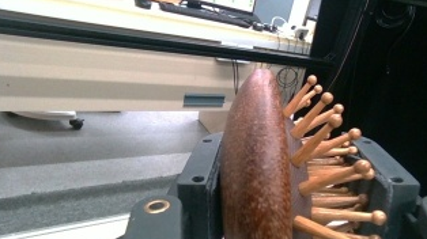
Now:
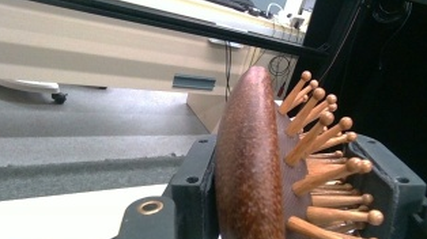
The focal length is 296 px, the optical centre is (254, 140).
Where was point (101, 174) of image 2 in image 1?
[119, 196]
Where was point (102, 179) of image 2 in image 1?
[120, 201]
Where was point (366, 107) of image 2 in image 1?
[375, 115]
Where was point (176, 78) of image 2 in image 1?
[186, 97]
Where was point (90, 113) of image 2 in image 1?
[106, 136]
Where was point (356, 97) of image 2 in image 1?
[365, 105]
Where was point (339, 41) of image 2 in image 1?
[344, 49]
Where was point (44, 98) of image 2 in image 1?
[62, 125]
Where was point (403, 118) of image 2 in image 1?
[415, 122]
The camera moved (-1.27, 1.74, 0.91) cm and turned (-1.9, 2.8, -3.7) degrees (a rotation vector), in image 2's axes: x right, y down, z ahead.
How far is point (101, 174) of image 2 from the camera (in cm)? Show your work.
Same point in image 1: (119, 196)
Lens distortion: small
Without the rotation = (119, 196) rotated by (1.9, -2.8, 3.7) degrees = (99, 178)
Parallax in y = 178 - 174 = 4 px, too small to triangulate
Estimated depth: about 122.6 cm
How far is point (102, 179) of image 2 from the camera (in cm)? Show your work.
Same point in image 1: (120, 201)
Lens distortion: small
Without the rotation = (120, 201) rotated by (1.9, -2.8, 3.7) degrees = (100, 183)
Parallax in y = 183 - 179 = 4 px, too small to triangulate
Estimated depth: about 120.5 cm
